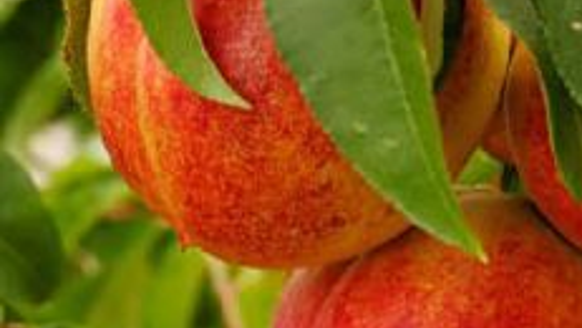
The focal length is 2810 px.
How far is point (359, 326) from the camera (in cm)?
56.2
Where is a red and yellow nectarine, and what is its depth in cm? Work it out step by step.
Location: (275, 134)
Opposite edges: (94, 3), (452, 170)
Size in the image = √((452 - 94)² + (170 - 3)²) = 395 px
Physical size ≈ 7.5 cm
Depth = focal length · physical size / size in the image = 2810 · 7.5 / 395 = 53.4 cm
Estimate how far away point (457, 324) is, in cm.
55.4
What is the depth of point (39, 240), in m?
0.722
